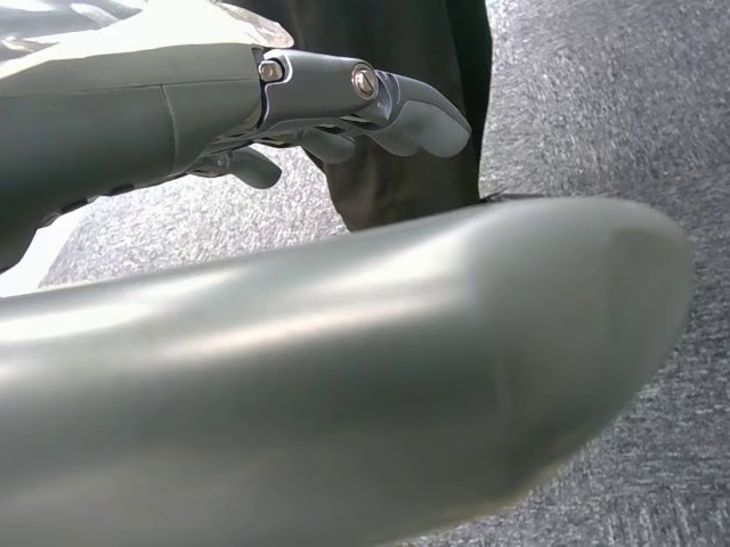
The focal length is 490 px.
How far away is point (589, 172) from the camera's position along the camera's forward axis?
0.603 metres

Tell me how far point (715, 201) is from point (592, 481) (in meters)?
0.316

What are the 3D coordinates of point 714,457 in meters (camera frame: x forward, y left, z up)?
(0.400, -0.274, -0.145)

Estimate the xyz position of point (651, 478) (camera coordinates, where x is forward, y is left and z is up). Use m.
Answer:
(0.405, -0.230, -0.165)

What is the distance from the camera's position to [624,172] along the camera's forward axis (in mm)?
584

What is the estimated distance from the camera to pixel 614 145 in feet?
1.998

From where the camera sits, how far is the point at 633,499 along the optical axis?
1.321ft

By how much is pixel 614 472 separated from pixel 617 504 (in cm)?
2.5

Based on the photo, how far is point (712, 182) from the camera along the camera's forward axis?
53.5 cm

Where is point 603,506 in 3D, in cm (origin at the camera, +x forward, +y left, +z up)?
(40.7, -19.3, -19.0)

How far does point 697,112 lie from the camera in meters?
0.587

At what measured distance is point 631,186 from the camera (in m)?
0.571

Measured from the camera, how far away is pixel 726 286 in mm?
467

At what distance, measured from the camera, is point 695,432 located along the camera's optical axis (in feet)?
1.352
